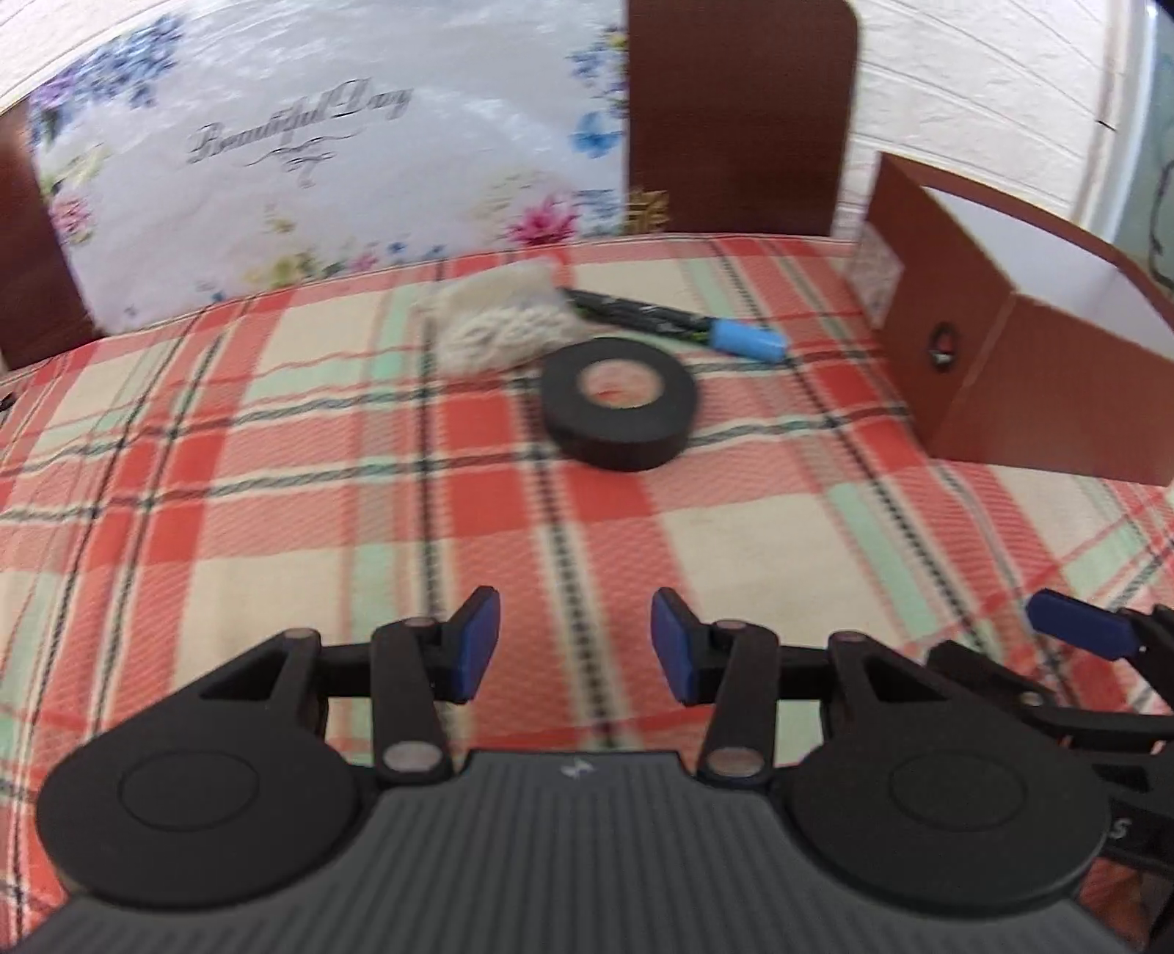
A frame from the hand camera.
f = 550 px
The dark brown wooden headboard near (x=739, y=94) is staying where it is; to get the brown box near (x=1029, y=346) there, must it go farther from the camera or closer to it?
farther

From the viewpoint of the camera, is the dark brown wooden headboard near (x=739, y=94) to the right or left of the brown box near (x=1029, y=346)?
left

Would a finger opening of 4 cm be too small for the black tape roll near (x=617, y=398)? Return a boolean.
True

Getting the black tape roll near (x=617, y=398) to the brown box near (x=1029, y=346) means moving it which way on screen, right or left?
right

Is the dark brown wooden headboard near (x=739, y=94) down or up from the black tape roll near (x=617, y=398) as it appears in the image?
up

